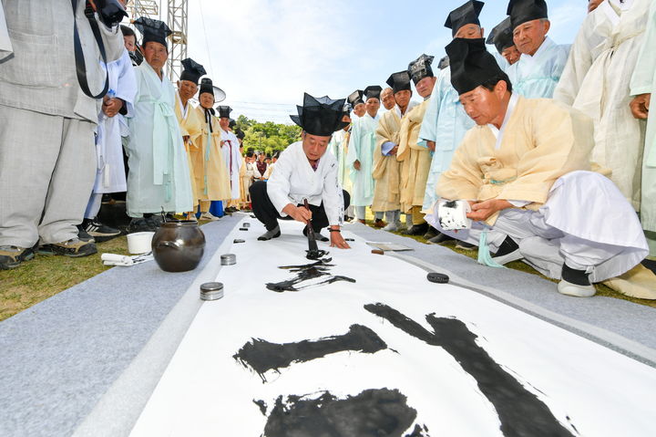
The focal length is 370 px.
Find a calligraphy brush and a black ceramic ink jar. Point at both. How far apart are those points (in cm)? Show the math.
Calligraphy brush: at (311, 236), depth ≈ 233.9 cm
Black ceramic ink jar: at (179, 245), depth ≈ 183.9 cm
Offset across the image ≈ 62.6 cm
Depth offset = 233.9 - 183.9 = 50.0 cm
Distance = sqrt(offset across the image^2 + depth offset^2) = sqrt(62.6^2 + 50.0^2) = 80.1 cm
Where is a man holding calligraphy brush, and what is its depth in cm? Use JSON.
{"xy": [306, 177], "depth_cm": 282.7}
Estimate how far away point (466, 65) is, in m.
1.940
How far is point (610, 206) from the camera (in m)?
1.578
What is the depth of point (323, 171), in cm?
288.2
